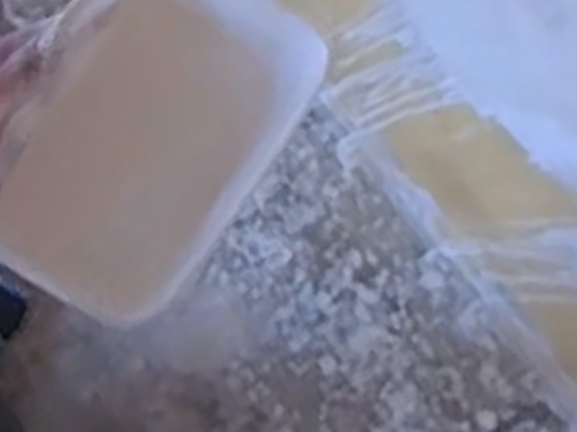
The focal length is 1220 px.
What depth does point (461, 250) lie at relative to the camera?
150.6 centimetres

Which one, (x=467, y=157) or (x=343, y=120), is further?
(x=343, y=120)

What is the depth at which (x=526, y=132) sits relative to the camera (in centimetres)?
110.2

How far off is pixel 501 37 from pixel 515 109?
0.094 metres

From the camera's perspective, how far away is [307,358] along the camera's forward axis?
1.512 metres

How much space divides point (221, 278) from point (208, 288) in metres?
0.020

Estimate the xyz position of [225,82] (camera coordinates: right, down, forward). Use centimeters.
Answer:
(-3.1, -6.5, 59.6)

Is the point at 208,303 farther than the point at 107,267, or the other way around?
the point at 208,303

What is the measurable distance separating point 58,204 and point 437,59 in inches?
24.87

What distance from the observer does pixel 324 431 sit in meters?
1.516

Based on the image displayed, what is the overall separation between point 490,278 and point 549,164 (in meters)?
0.408

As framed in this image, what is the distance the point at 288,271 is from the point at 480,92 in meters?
0.469

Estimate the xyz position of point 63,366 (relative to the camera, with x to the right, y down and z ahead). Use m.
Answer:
(-0.268, 0.180, 1.455)

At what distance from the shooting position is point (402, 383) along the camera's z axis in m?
1.540

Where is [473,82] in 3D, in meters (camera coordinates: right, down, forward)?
(0.164, -0.120, 1.116)

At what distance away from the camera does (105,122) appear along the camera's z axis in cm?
59.2

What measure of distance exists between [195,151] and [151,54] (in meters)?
0.052

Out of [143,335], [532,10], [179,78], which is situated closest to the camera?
[179,78]

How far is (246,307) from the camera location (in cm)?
149.5

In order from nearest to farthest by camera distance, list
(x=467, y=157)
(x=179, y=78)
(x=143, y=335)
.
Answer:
(x=179, y=78) → (x=467, y=157) → (x=143, y=335)

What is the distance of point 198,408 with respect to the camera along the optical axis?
4.856ft

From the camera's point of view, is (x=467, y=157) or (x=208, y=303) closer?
(x=467, y=157)

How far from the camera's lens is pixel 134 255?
60.1cm
